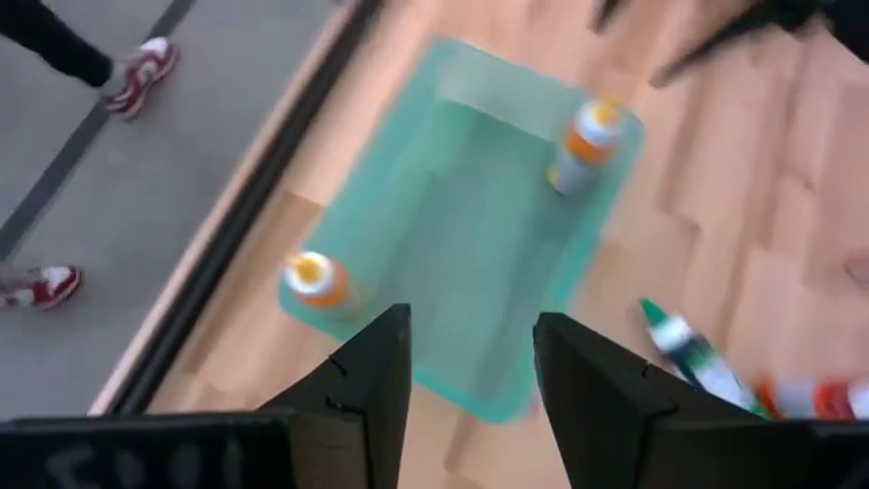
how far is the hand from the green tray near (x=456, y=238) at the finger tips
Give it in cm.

About 27.0 cm straight-line.

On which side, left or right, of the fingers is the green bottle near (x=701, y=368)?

Right!

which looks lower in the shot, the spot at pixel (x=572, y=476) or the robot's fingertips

In the shot, the spot at pixel (x=572, y=476) appears lower than the robot's fingertips.

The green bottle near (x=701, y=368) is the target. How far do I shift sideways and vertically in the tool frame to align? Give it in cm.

You'd move 17.8 cm right and 13.2 cm down.

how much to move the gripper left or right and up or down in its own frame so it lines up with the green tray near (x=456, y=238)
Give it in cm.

Move the gripper 0.5 cm right and 6.6 cm down.

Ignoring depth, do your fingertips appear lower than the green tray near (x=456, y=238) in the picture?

Yes.

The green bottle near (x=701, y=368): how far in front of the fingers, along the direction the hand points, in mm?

Something like 169 mm.

